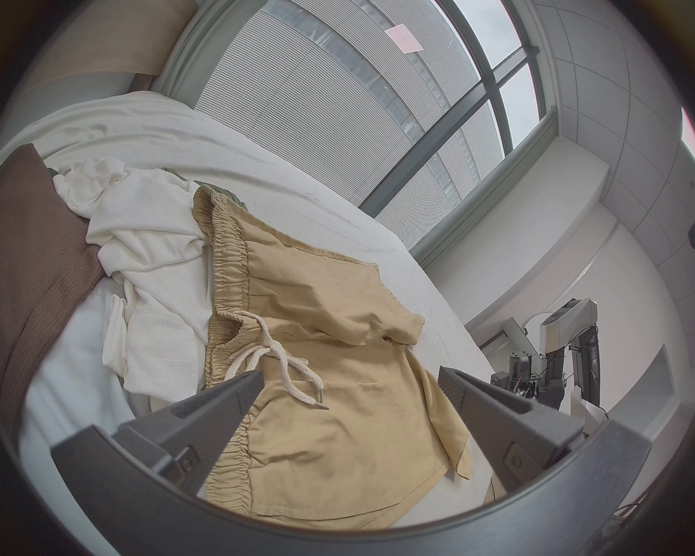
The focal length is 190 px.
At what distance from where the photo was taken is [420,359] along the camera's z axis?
0.38 m

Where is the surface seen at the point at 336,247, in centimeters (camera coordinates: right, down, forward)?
(-2.8, -8.0, 47.9)

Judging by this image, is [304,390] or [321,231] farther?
[321,231]

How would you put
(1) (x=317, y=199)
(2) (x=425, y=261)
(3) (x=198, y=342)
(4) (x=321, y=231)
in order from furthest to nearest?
(2) (x=425, y=261)
(1) (x=317, y=199)
(4) (x=321, y=231)
(3) (x=198, y=342)

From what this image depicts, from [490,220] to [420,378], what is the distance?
2.17 metres

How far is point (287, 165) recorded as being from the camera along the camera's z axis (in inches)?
31.53

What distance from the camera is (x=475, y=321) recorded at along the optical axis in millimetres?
1806

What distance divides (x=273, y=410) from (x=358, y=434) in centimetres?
10.5

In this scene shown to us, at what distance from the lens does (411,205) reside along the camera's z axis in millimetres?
1520

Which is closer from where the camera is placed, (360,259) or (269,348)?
(269,348)

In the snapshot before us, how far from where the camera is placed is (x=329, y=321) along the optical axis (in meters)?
0.20

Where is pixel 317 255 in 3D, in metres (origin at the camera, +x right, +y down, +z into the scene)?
(-0.061, -0.046, 0.376)

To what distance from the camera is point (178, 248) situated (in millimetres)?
118

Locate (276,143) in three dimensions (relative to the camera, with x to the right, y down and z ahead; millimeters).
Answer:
(-414, -786, 903)

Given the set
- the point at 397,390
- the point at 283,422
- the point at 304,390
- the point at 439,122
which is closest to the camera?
the point at 283,422

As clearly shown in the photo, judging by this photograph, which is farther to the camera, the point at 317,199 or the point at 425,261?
the point at 425,261

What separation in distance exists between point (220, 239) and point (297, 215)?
33.6 centimetres

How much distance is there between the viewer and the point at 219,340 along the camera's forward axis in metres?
0.12

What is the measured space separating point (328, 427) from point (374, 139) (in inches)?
57.78

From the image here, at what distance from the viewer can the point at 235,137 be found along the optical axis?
582 millimetres

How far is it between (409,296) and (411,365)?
33.8 cm

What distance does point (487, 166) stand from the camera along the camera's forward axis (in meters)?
1.44

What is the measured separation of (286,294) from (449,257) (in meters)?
2.17
